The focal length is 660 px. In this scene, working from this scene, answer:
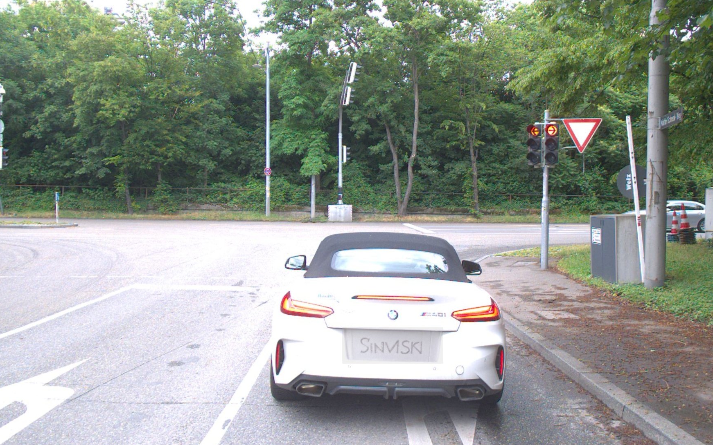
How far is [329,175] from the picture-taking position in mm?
42727

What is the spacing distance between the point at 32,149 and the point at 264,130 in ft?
55.9

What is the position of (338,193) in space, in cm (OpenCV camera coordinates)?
(-112, -174, 4105)

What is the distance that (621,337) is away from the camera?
24.8 ft

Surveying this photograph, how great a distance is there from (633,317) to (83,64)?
37.3m

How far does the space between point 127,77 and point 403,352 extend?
123 ft

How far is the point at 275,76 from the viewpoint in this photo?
41189 mm

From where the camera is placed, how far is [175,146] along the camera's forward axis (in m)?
40.8

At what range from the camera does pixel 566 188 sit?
41598mm

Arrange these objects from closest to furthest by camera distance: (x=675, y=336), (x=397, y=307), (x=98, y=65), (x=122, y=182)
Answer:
(x=397, y=307), (x=675, y=336), (x=98, y=65), (x=122, y=182)

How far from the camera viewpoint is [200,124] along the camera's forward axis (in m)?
39.9

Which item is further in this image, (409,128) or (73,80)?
(409,128)

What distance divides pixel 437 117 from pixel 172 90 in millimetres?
16869

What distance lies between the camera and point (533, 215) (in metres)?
40.2

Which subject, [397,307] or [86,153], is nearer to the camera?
[397,307]

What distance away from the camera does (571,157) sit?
41.8m

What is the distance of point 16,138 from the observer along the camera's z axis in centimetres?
4485

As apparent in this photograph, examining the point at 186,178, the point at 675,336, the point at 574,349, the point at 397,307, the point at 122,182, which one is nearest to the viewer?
the point at 397,307

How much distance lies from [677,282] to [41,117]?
3638cm

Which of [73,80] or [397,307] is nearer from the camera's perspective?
[397,307]

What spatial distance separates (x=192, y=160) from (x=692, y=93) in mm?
30582

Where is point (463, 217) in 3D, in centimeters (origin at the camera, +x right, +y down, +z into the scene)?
(658, -30, 4055)

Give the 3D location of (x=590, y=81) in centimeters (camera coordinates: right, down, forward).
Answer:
(573, -330, 1600)
